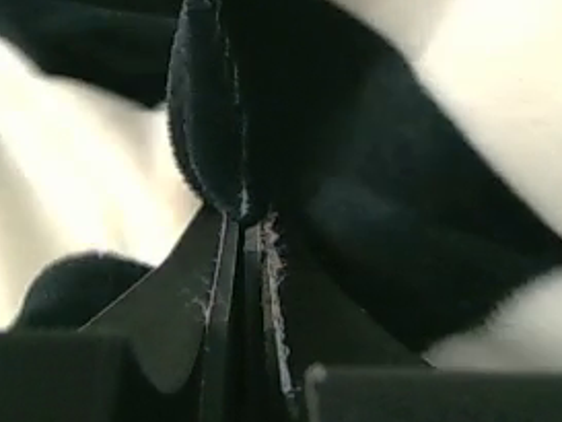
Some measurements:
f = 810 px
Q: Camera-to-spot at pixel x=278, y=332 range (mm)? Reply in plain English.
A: The distance between the lens and the spot at pixel x=278, y=332 is 83 millimeters.
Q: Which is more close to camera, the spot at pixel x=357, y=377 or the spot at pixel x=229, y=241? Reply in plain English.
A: Comparing the spot at pixel x=357, y=377 with the spot at pixel x=229, y=241, the nearer to the camera is the spot at pixel x=357, y=377.
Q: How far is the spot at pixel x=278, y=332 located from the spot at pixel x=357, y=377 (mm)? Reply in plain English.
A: The distance from the spot at pixel x=278, y=332 to the spot at pixel x=357, y=377 is 50 millimeters.
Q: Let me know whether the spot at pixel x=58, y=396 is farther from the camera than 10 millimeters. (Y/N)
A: Y
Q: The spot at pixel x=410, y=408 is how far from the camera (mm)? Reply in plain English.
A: The spot at pixel x=410, y=408 appears at a camera distance of 33 millimeters.
